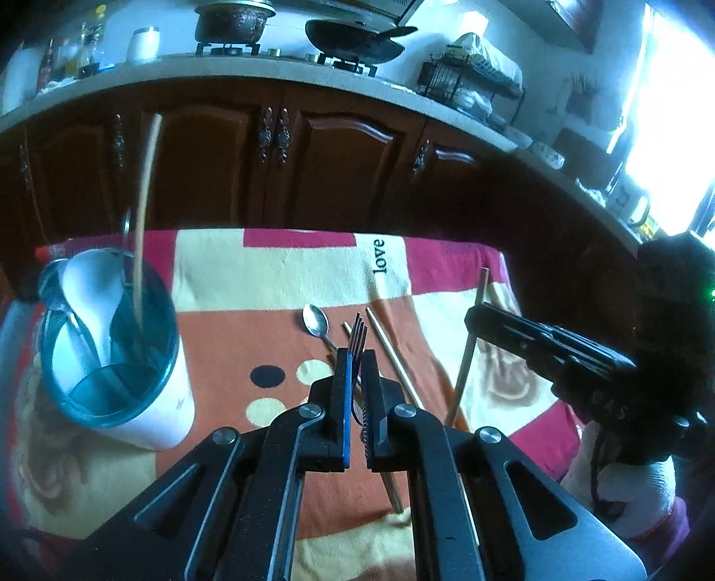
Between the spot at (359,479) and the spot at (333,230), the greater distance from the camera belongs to the spot at (333,230).
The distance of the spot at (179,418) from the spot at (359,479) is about 17.1cm.
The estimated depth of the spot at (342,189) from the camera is 75.4cm.
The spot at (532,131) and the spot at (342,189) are 116.5cm apart.
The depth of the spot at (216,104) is 46.8cm.
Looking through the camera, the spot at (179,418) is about 17.1cm away.
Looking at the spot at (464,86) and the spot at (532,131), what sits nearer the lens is the spot at (464,86).
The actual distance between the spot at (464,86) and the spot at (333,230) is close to 87.6cm.
